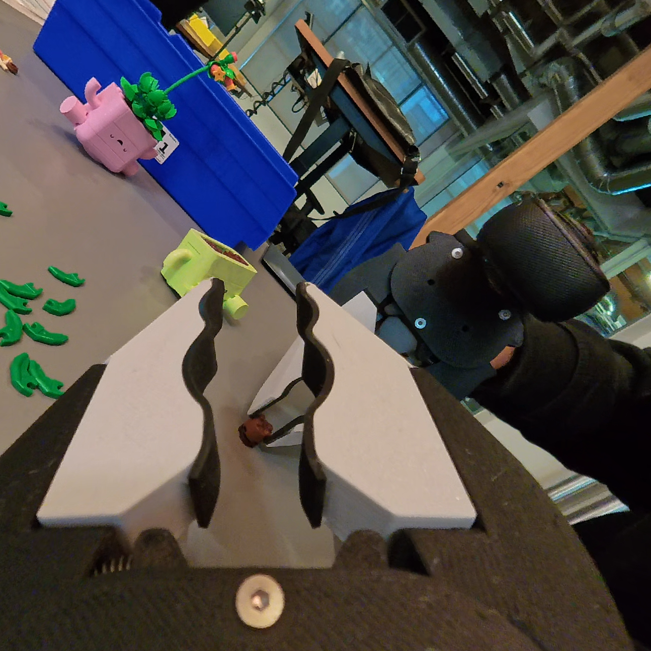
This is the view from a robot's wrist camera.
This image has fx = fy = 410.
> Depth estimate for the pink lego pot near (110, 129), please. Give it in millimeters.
I'd estimate 293 mm.
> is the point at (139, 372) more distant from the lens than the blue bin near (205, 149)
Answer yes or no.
no
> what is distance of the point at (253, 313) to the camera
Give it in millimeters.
Close to 396 mm.
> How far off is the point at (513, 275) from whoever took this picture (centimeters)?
15.4 cm.
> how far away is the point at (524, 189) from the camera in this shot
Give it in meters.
Depth: 5.392 m.
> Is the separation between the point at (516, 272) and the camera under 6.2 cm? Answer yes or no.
no
